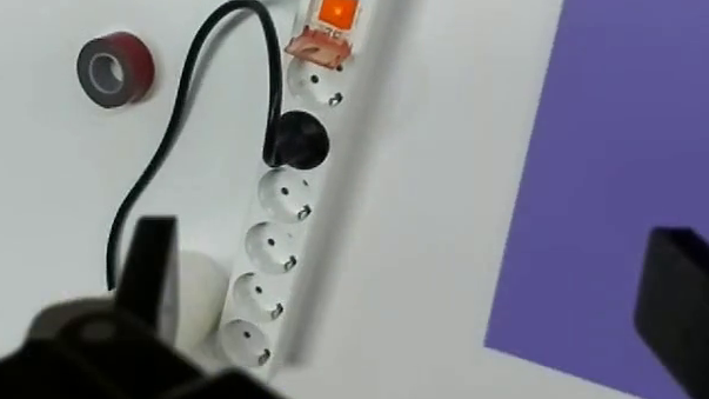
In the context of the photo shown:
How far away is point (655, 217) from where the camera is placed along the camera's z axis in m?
0.529

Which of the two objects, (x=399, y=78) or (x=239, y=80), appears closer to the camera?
(x=399, y=78)

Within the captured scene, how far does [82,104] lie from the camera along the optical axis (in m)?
0.640

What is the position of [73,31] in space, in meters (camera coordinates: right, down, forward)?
(-0.210, -0.125, 0.619)

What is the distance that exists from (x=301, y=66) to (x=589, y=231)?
202 mm

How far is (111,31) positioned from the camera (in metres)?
0.607

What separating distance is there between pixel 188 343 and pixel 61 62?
0.234m

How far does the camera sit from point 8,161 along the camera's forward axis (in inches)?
27.09

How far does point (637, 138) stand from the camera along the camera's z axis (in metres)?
0.516

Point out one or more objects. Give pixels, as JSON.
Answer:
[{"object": "clear reddish cover", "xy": [319, 50]}]

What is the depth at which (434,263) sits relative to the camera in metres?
0.588

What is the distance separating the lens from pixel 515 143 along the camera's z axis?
54.3 centimetres

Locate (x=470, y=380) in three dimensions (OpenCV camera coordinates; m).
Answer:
(0.078, 0.124, 0.614)

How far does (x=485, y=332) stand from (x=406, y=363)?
6.5cm

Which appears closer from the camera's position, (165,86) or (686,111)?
(686,111)

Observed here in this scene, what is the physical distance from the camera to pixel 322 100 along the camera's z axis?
1.675ft

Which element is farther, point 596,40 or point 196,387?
point 596,40

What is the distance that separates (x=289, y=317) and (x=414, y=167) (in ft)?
0.453
